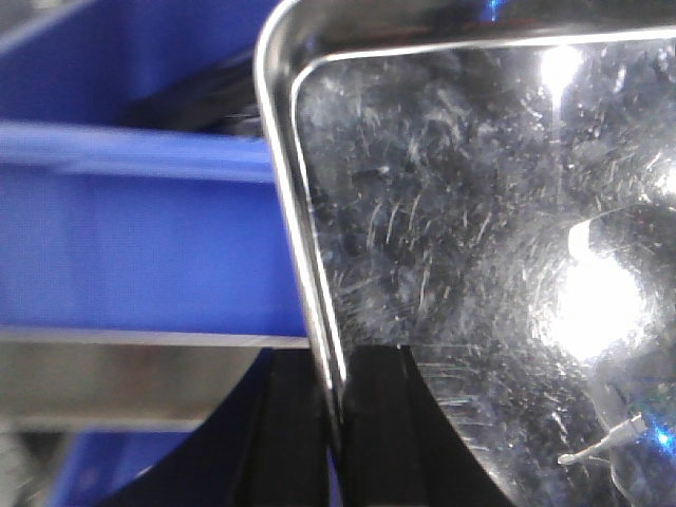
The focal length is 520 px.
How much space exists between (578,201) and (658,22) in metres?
0.062

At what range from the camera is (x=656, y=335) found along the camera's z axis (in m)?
0.158

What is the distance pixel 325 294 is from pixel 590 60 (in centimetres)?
10.8

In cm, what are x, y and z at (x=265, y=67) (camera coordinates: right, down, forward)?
(-1.6, -4.3, 13.9)

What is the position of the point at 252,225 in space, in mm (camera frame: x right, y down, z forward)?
(-46, -3, 330)

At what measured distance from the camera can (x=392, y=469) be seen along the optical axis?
0.071m

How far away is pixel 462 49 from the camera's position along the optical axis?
0.523 feet

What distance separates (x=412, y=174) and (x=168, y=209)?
0.206 metres

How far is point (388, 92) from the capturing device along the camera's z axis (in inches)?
6.17

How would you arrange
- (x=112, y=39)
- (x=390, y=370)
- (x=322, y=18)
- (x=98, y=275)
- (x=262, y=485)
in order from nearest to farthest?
(x=262, y=485) → (x=390, y=370) → (x=322, y=18) → (x=98, y=275) → (x=112, y=39)

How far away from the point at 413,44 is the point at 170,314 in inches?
10.81

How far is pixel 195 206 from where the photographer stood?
1.052 ft

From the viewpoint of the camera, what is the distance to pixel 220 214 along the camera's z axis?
326 millimetres

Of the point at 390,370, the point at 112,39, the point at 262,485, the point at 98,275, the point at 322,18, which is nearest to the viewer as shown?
the point at 262,485

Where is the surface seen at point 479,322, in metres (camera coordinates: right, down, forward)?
(0.044, 0.027, 0.152)

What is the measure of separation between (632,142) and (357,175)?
0.088 metres

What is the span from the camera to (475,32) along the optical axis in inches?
6.25

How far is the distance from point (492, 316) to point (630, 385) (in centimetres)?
4.7

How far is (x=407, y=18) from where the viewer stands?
15.2cm

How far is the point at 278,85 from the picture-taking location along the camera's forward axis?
0.146m

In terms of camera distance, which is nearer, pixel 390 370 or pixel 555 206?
pixel 390 370

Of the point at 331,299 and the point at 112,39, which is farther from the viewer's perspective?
the point at 112,39

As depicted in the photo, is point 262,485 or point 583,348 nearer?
point 262,485
